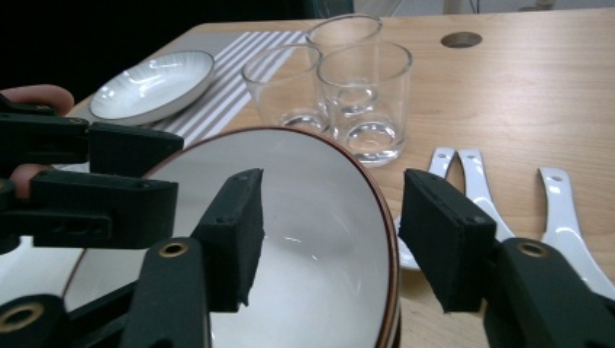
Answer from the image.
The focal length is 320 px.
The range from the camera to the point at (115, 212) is 9.6cm.
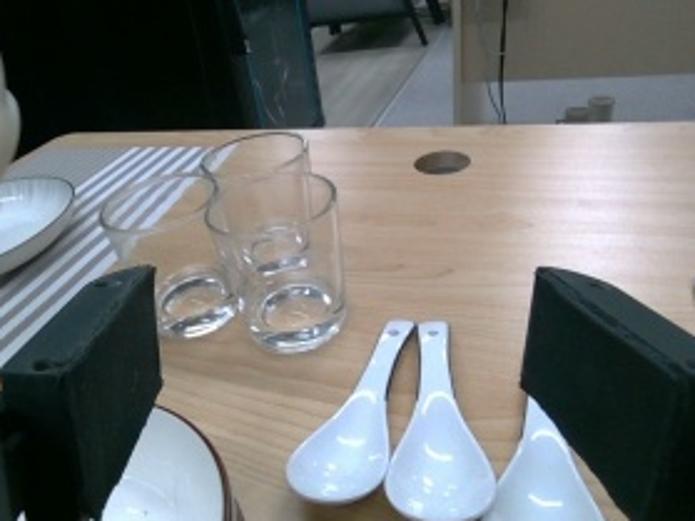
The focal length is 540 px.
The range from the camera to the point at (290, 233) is 26.8cm.
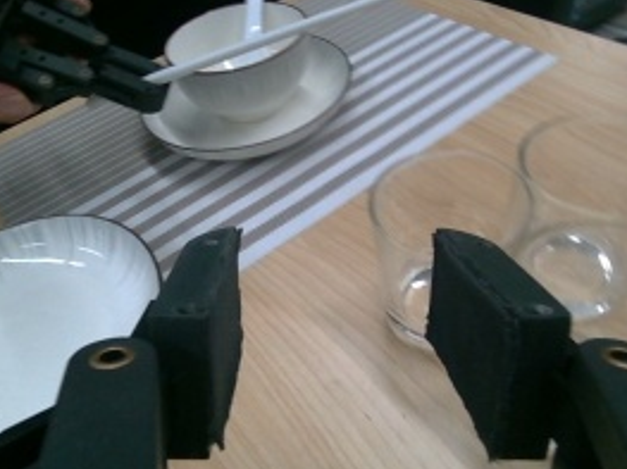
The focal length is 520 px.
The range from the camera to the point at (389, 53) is 49.8cm.
